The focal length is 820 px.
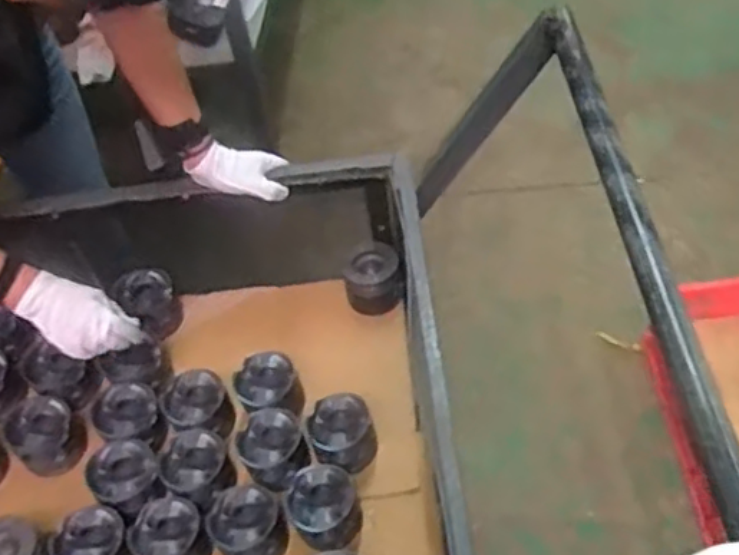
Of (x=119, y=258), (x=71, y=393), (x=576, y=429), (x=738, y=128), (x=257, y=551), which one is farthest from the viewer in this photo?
(x=738, y=128)

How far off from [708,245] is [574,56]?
0.916 meters

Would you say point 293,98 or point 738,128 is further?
point 293,98

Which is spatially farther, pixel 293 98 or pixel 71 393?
pixel 293 98

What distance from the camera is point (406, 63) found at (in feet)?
8.083

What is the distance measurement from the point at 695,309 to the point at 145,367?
98.5cm

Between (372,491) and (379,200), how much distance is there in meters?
0.415

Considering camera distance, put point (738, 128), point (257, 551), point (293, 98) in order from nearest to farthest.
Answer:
point (257, 551), point (738, 128), point (293, 98)

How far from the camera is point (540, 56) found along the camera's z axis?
3.265ft

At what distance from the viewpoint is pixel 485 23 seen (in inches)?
98.59

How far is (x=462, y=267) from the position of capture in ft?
6.158

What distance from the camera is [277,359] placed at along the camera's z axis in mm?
1152

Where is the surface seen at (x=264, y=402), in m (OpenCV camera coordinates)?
(-0.146, 0.175, 1.140)

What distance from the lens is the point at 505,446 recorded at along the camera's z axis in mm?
1434

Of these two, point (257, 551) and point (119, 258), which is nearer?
point (257, 551)

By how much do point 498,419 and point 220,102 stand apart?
90.7 cm

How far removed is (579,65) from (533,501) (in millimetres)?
822

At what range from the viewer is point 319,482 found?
3.389 feet

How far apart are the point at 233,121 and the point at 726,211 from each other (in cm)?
109.1

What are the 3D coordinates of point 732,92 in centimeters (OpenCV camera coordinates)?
(93.2, -47.4, 207.1)

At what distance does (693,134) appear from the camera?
76.42 inches

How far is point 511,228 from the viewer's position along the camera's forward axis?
1.998 m

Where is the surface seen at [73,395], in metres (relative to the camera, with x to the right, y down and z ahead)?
(-0.425, 0.171, 1.193)
